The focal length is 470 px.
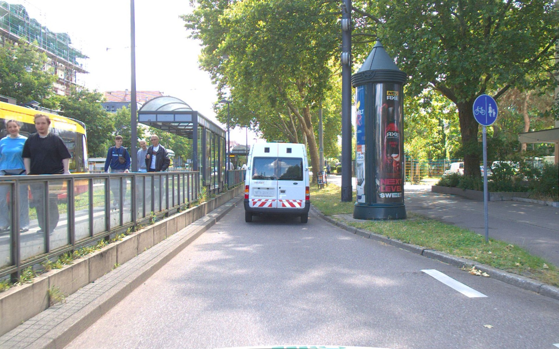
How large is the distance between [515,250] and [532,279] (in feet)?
7.30

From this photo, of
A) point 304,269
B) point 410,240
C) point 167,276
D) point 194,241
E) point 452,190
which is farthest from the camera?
point 452,190

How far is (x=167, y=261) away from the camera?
25.0ft

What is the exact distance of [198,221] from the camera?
1311cm

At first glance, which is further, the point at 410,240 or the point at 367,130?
the point at 367,130

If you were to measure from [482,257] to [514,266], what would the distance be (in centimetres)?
65

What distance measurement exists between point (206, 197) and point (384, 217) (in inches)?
225

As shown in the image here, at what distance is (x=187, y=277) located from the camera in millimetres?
6777

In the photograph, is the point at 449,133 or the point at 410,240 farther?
the point at 449,133

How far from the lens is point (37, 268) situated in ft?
15.2

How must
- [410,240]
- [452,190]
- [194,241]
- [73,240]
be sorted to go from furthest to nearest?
[452,190], [194,241], [410,240], [73,240]

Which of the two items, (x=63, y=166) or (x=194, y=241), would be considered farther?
(x=194, y=241)

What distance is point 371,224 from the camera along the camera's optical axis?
12604mm

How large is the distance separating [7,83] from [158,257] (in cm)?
4031

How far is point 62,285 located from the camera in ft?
16.3

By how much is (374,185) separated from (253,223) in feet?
12.5

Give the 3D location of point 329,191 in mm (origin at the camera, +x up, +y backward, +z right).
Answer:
(-1249, -31087, 3012)

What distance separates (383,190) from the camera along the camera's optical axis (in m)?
14.2

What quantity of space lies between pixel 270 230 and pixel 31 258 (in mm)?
8363

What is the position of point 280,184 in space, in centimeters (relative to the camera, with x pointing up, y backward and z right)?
(-35, -1310, -11)

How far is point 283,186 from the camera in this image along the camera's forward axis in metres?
13.1

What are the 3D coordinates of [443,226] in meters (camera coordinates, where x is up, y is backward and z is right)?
(-1.31, -11.83, 4.01)

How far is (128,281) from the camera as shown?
5.97m
